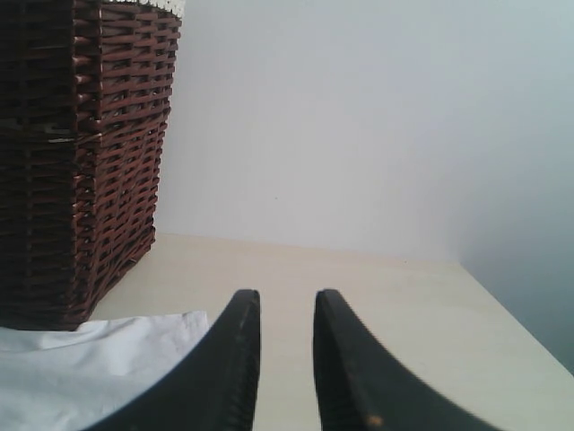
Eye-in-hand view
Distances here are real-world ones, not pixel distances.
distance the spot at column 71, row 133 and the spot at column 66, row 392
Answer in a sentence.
The distance separating the spot at column 71, row 133 and the spot at column 66, row 392 is roughly 20.1 cm.

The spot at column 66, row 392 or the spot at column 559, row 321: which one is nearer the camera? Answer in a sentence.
In the depth comparison of the spot at column 66, row 392 and the spot at column 559, row 321, the closer one is the spot at column 66, row 392.

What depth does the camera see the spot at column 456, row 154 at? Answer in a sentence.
From where the picture was taken, the spot at column 456, row 154 is about 63.5 cm away.

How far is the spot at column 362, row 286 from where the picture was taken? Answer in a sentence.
By my estimate, the spot at column 362, row 286 is 59.7 cm from the camera.

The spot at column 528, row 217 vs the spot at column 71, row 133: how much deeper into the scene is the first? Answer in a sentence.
Relative to the camera, the spot at column 528, row 217 is deeper than the spot at column 71, row 133 by 33.0 cm.

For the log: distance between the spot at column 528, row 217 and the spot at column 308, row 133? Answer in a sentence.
The straight-line distance between the spot at column 528, row 217 and the spot at column 308, row 133 is 36.8 cm.

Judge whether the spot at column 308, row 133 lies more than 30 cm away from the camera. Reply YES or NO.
YES

